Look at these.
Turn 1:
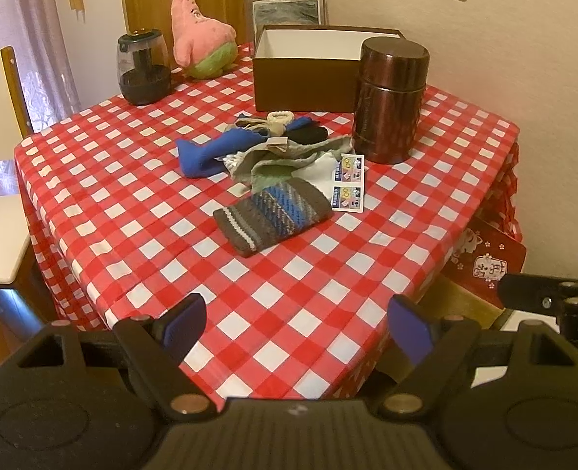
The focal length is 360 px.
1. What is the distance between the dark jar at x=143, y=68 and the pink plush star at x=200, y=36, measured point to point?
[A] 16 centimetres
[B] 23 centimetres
A
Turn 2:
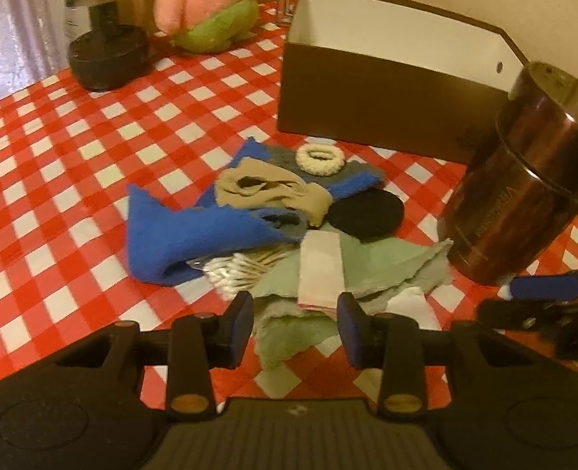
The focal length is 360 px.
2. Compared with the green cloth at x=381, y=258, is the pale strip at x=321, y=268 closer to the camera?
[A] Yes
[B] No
A
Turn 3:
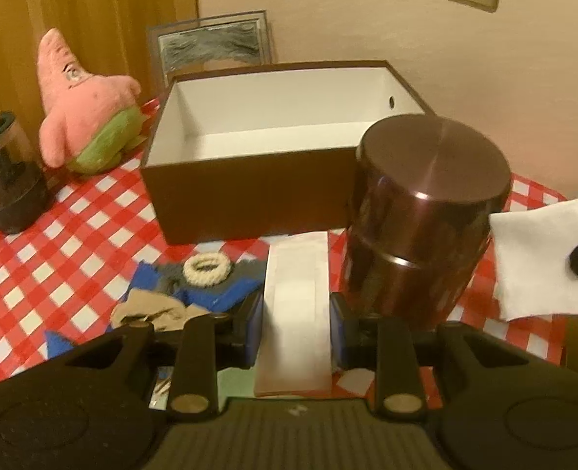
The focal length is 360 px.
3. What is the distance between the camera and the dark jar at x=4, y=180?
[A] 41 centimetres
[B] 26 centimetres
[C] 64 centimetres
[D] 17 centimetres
A
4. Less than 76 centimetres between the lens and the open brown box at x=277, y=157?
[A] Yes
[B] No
A
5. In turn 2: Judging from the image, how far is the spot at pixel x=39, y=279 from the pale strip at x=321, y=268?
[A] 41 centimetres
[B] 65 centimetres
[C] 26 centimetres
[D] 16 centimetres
C
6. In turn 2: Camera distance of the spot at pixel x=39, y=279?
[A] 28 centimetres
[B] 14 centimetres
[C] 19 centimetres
A
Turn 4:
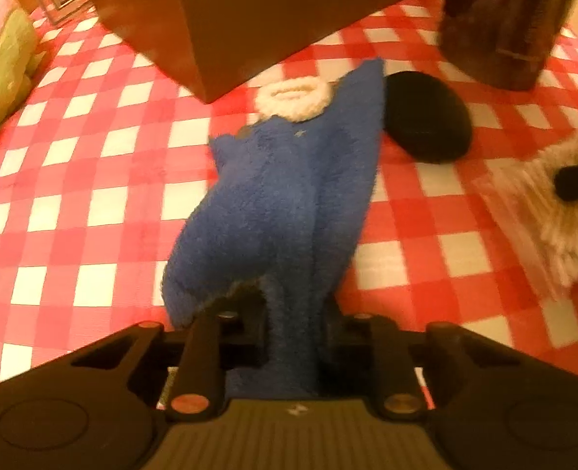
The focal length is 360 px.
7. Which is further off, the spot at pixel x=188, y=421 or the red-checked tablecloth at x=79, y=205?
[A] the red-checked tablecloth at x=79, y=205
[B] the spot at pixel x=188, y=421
A
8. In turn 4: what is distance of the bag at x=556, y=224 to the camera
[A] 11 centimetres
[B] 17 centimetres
B
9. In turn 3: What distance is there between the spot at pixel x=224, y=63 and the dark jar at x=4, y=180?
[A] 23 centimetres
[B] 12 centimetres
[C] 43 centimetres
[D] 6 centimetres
C
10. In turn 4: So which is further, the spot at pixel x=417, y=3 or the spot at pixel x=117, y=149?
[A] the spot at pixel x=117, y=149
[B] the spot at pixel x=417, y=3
B
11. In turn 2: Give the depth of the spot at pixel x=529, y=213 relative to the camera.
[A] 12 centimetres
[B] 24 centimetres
B
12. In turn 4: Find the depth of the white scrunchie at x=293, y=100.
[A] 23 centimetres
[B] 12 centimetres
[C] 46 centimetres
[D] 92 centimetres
A
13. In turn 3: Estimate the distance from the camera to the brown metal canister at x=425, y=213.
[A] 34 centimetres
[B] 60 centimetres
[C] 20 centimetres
C
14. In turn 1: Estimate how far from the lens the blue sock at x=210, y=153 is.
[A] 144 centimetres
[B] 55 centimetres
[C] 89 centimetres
B
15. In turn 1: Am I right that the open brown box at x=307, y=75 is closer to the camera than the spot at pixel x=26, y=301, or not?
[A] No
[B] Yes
B
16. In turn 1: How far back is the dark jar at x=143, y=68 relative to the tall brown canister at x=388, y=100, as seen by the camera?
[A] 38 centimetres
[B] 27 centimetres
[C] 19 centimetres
C
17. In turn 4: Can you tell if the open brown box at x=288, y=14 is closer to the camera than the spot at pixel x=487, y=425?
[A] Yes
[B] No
B
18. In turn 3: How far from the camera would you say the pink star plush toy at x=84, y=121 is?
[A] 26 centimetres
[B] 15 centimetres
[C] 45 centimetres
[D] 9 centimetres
C
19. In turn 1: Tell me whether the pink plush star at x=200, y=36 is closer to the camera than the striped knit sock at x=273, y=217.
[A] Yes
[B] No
B
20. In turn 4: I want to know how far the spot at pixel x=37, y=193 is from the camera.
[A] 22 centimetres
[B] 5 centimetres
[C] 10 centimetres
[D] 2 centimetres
A
